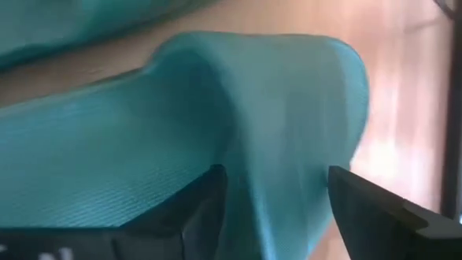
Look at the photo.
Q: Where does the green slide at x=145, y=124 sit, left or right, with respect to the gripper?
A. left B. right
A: A.
